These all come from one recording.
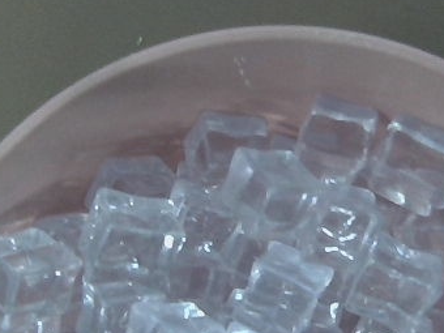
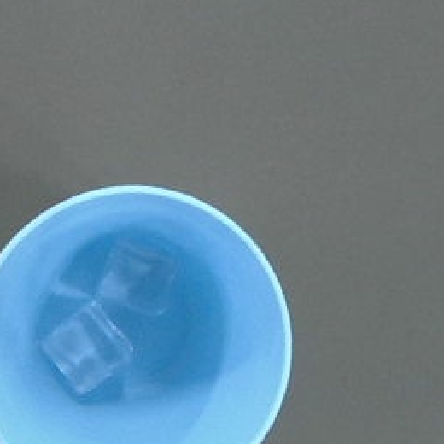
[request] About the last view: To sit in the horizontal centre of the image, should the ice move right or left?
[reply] Right.
